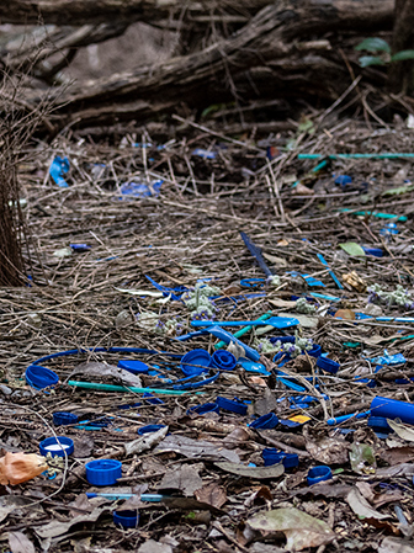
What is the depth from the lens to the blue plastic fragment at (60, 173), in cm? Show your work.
Edges: (61, 154), (59, 186)
Physical span across the view ≈ 20.0 cm
Span in pixels = √((61 - 59)² + (186 - 154)²) = 32 px
Focal length ≈ 770 px
Depth = focal length · physical span / span in pixels = 770 · 20.0 / 32 = 481.2 cm
